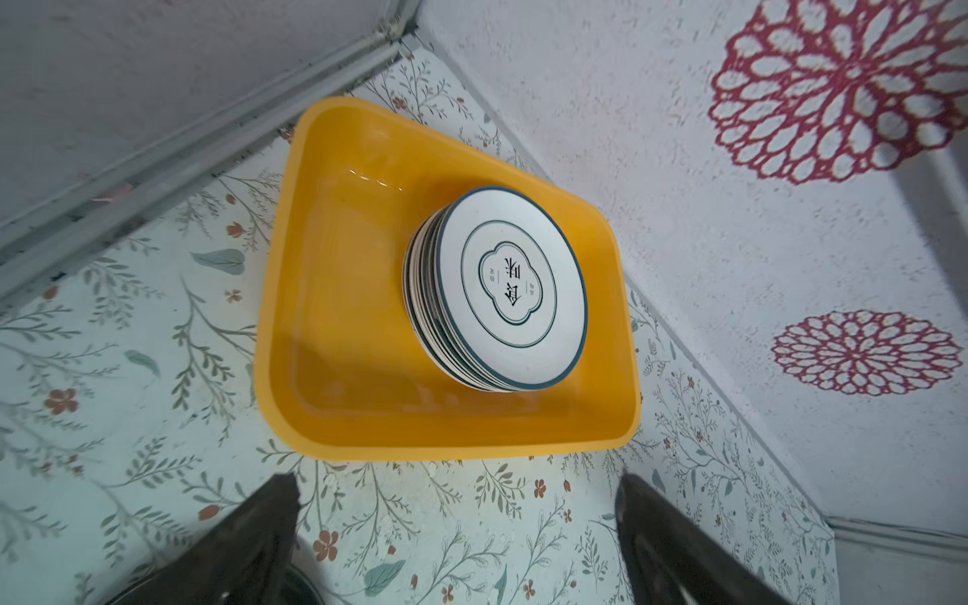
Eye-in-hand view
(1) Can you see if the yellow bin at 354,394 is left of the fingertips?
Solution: yes
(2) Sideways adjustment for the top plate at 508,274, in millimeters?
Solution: 54 mm to the right
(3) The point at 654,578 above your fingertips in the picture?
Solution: no
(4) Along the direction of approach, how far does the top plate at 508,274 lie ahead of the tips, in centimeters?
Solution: about 23.7 cm
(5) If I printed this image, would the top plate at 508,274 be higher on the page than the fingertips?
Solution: yes
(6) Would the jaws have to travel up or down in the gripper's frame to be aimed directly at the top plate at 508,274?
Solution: down
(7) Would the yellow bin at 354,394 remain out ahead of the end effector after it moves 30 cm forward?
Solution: no
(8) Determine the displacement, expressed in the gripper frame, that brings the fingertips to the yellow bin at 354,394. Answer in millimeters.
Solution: 79 mm to the left, 98 mm down and 152 mm forward
